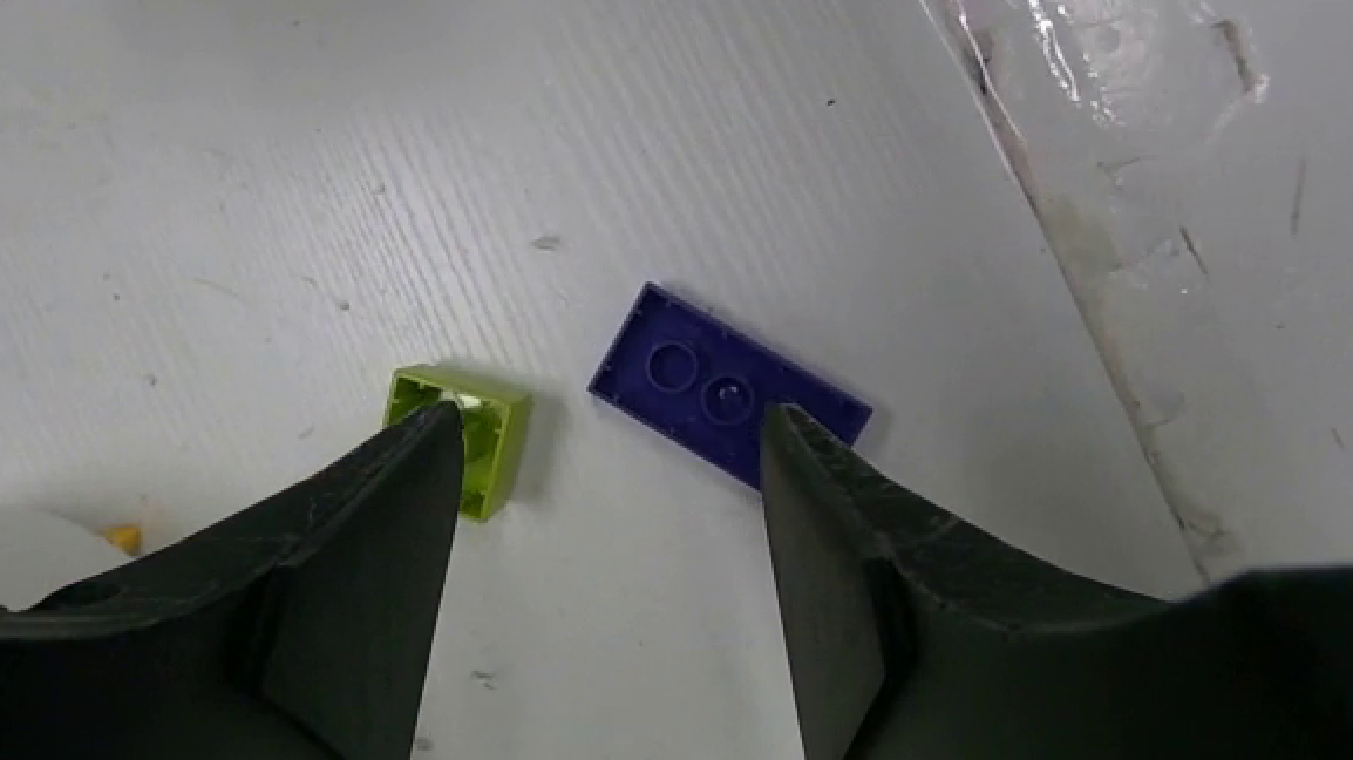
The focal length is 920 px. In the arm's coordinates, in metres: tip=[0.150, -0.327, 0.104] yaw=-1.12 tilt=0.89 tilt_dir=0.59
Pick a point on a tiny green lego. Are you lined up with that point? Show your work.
Tiny green lego: pixel (495, 406)
Where the gripper would land, going straight down: (676, 385)
Error right in the image ≈ -0.045 m
Error up in the image ≈ -0.005 m
Image right, in the arm's axes = (cos(yaw), sin(yaw)) = (cos(-1.12), sin(-1.12)) = (0.436, -0.900)
Image up, in the arm's axes = (-sin(yaw), cos(yaw)) = (0.900, 0.436)
Move = error right * image right + error up * image up = -0.045 * (0.436, -0.900) + (-0.005) * (0.900, 0.436) = (-0.024, 0.038) m
Goal = tip + move = (0.150, -0.327) + (-0.024, 0.038) = (0.126, -0.289) m
Distance to move = sqrt((-0.024)^2 + 0.038^2) = 0.045 m
Lined up (within 0.02 m)? 0.045 >= 0.02, so no
